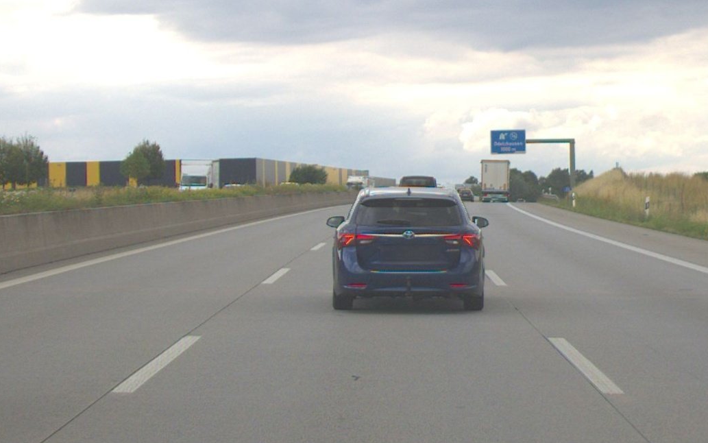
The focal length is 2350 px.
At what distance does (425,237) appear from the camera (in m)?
25.1

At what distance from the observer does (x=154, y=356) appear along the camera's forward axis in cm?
2012

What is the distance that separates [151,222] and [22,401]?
1571 inches

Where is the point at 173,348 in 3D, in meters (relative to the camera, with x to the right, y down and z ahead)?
(-1.61, 1.12, 21.01)

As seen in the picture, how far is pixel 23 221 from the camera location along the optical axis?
38.7m

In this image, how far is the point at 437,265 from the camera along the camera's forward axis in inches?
980

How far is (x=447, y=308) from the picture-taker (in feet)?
90.6

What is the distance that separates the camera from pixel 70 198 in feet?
150

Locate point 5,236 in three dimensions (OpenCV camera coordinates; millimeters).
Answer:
(-5439, 231, 36875)

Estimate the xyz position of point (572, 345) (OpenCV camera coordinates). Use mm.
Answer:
(2022, 1137, 21707)

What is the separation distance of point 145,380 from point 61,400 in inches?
51.5

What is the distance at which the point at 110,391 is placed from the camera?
16797 mm

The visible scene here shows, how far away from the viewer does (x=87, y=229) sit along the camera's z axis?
45307mm

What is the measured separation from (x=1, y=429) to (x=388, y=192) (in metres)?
11.9

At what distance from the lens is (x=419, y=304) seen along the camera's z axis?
28.2 metres
